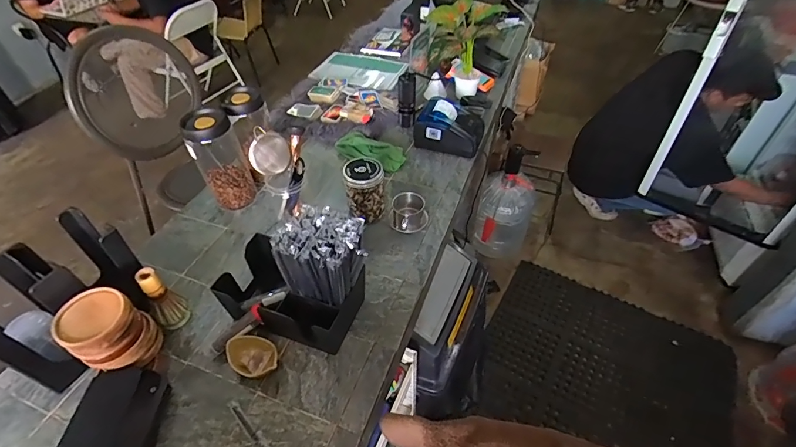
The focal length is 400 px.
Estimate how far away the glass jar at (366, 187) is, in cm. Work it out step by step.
Edges: (360, 157), (373, 222)
Actual size ≈ 15.3 cm
Apparent size = √((373 - 360)² + (222 - 157)²) = 66 px
Distance = focal length × actual size / apparent size = 400 × 15.3 / 66 = 92.7 cm
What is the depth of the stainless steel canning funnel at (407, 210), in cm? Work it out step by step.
Edges: (409, 191), (409, 233)
Actual size ≈ 9.8 cm
Apparent size = 233 - 191 = 42 px
Distance = focal length × actual size / apparent size = 400 × 9.8 / 42 = 93.3 cm
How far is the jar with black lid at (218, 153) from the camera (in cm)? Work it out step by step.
Edges: (196, 110), (241, 209)
Actual size ≈ 25.3 cm
Apparent size = √((241 - 196)² + (209 - 110)²) = 109 px
Distance = focal length × actual size / apparent size = 400 × 25.3 / 109 = 92.8 cm
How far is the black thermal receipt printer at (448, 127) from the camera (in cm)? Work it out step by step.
Edges: (415, 119), (483, 134)
Actual size ≈ 19.5 cm
Apparent size = √((483 - 415)² + (134 - 119)²) = 70 px
Distance = focal length × actual size / apparent size = 400 × 19.5 / 70 = 111.4 cm
